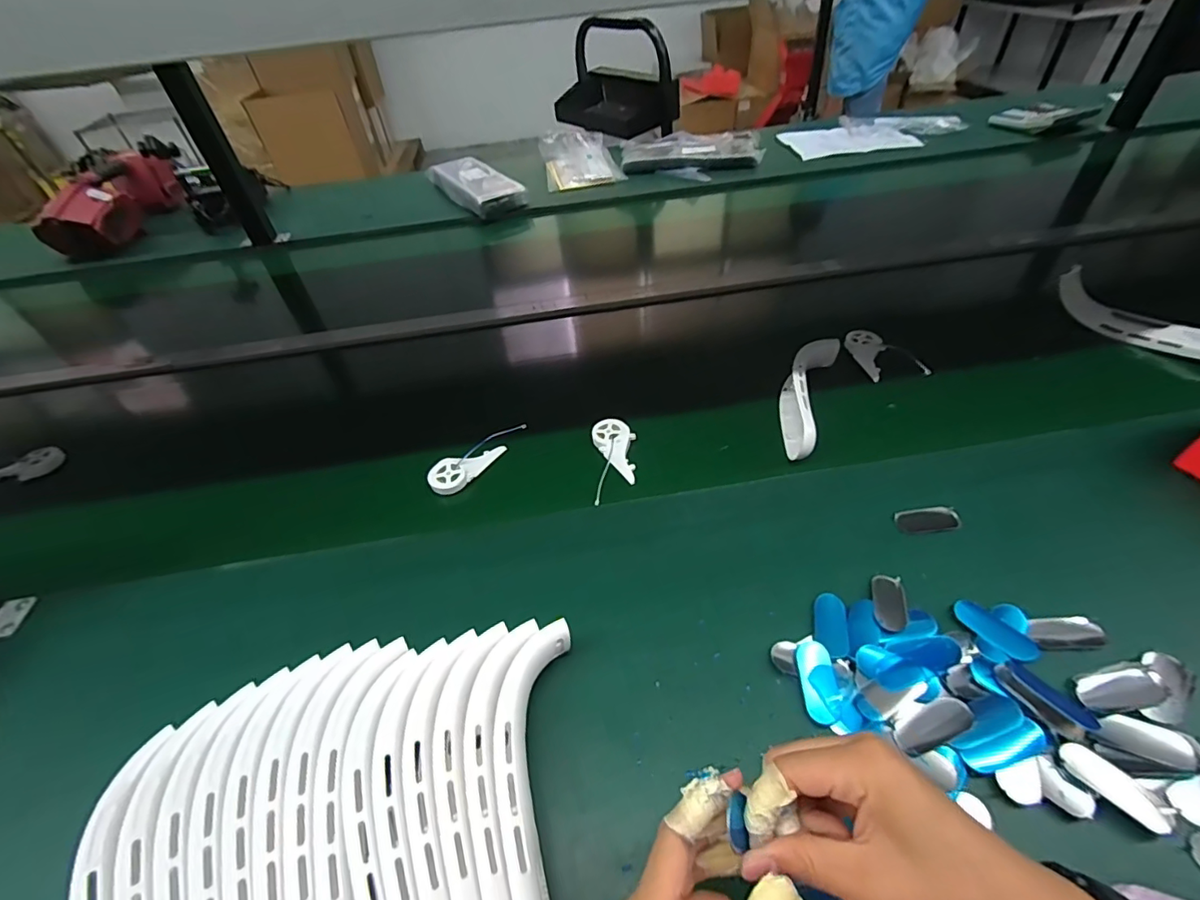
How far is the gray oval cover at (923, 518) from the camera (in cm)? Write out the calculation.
Opposite edges: (895, 524), (959, 517)
Real span ≈ 6.3 cm
Apparent span = √((959 − 895)² + (524 − 517)²) = 64 px
Focal length ≈ 510 px
Depth = focal length × real span / apparent span = 510 × 6.3 / 64 = 50.2 cm
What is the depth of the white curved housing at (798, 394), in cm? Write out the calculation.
Opposite edges: (819, 339), (788, 460)
Real span ≈ 15.1 cm
Apparent span = √((819 − 788)² + (460 − 339)²) = 125 px
Depth = focal length × real span / apparent span = 510 × 15.1 / 125 = 61.6 cm
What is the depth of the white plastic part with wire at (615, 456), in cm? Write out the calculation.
Opposite edges: (595, 422), (599, 504)
Real span ≈ 9.4 cm
Apparent span = √((599 − 595)² + (504 − 422)²) = 82 px
Depth = focal length × real span / apparent span = 510 × 9.4 / 82 = 58.5 cm
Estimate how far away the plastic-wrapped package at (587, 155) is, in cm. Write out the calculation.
Opposite edges: (548, 188), (622, 171)
Real span ≈ 18.9 cm
Apparent span = √((622 − 548)² + (188 − 171)²) = 76 px
Depth = focal length × real span / apparent span = 510 × 18.9 / 76 = 126.8 cm
